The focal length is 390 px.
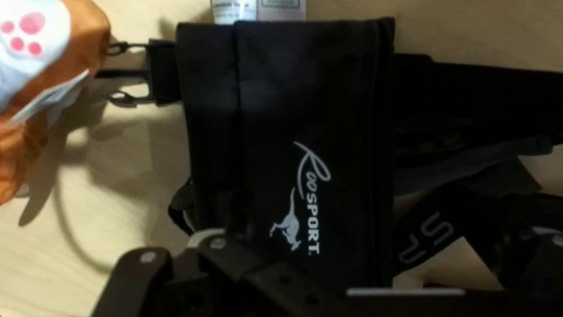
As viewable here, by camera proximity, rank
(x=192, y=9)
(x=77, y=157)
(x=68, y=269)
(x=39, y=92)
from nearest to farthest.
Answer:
(x=39, y=92)
(x=192, y=9)
(x=77, y=157)
(x=68, y=269)

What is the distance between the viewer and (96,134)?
233mm

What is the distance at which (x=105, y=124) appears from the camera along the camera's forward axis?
0.756 feet

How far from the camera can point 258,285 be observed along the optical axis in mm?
89

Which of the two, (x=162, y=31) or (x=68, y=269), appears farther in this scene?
(x=68, y=269)

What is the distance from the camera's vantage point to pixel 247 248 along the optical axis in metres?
0.11

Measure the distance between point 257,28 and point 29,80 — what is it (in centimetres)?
9.4

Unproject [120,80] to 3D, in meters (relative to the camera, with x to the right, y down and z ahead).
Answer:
(-0.090, -0.044, 0.223)

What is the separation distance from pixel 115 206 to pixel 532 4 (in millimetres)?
257

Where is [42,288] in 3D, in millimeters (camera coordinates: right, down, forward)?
(-161, 88, 265)

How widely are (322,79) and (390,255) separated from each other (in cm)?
9.6

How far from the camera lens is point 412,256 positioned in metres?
0.22

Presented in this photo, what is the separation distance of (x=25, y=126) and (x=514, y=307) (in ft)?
0.64

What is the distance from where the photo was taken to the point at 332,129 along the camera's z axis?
17.8 cm

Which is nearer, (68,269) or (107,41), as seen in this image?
(107,41)

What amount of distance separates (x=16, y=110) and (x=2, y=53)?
0.95 inches

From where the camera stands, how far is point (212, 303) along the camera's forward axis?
0.12m

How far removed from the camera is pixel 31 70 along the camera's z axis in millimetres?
156

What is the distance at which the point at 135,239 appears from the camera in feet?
0.82

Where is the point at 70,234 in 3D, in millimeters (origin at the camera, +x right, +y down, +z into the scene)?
(-134, 48, 252)

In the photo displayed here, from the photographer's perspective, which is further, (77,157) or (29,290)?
(29,290)

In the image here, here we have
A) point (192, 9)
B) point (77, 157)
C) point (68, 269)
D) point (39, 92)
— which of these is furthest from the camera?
point (68, 269)

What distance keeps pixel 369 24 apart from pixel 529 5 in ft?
0.30
